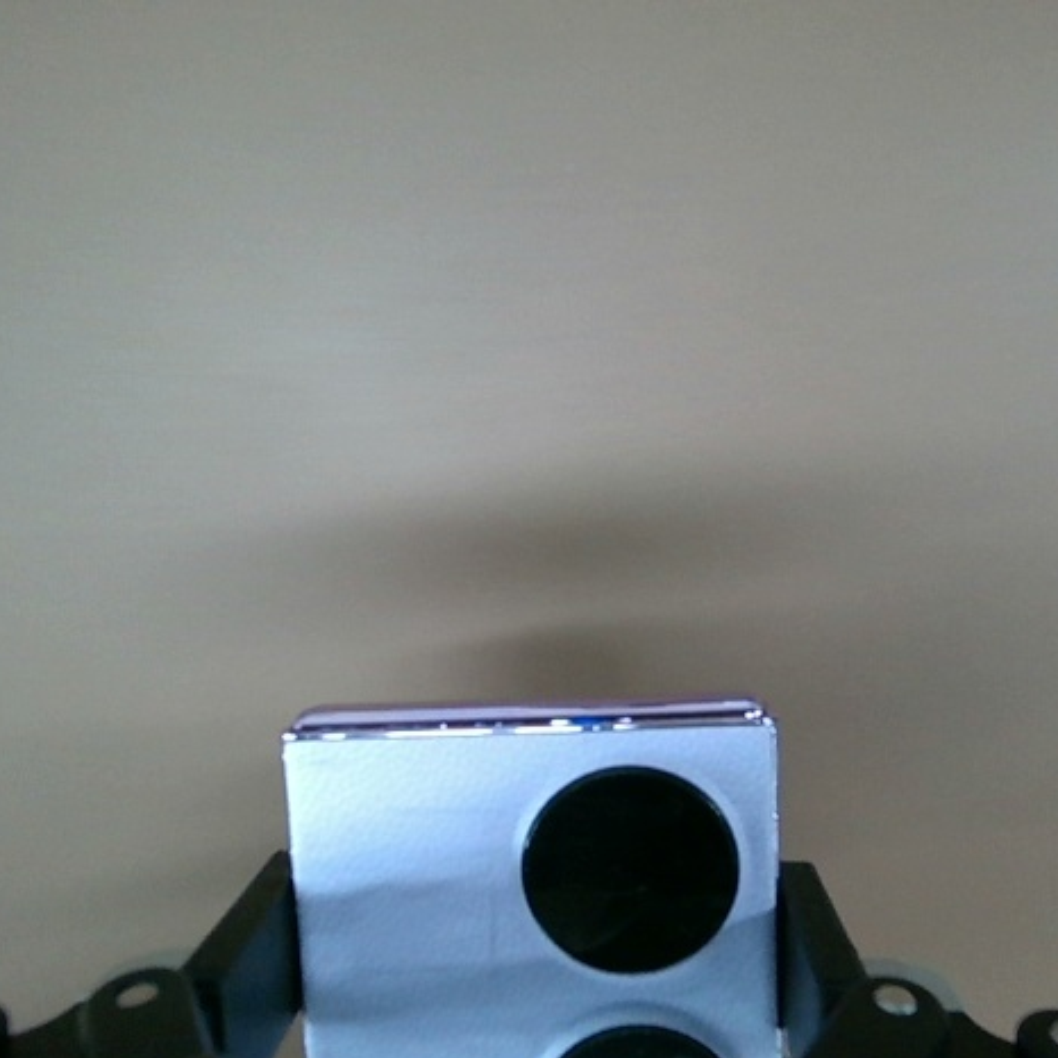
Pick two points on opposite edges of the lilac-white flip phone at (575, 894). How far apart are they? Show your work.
Actual size ≈ 7.7 cm
Edge pixels: (295, 897), (774, 893)
Size in pixels = √((774 − 295)² + (897 − 893)²) = 479 px
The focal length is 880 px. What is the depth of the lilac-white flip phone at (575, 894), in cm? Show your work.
Depth = focal length × actual size ÷ size in pixels = 880 × 7.7 ÷ 479 = 14.1 cm
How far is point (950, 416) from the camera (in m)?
0.261
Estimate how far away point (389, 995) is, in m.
0.142
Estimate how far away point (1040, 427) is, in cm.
26.5
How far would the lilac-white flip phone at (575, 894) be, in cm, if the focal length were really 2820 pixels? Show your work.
Depth = focal length × actual size ÷ size in pixels = 2820 × 7.7 ÷ 479 = 45.3 cm
